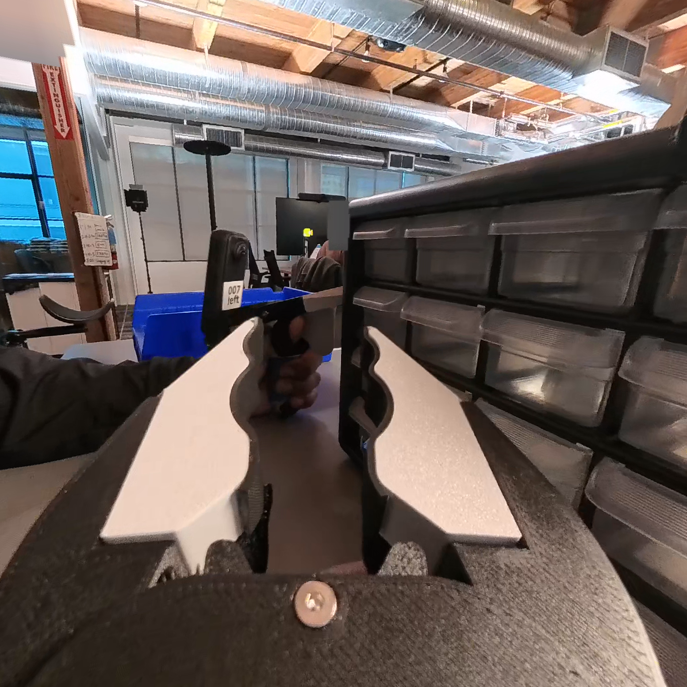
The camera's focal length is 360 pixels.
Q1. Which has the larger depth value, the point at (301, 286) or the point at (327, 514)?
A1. the point at (301, 286)

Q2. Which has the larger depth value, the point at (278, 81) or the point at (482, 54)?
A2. the point at (278, 81)

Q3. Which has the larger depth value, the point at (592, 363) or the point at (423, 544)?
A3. the point at (592, 363)

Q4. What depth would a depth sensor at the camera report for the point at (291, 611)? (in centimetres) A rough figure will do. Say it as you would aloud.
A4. five centimetres

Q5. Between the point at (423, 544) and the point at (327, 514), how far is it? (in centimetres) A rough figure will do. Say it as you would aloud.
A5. twenty centimetres

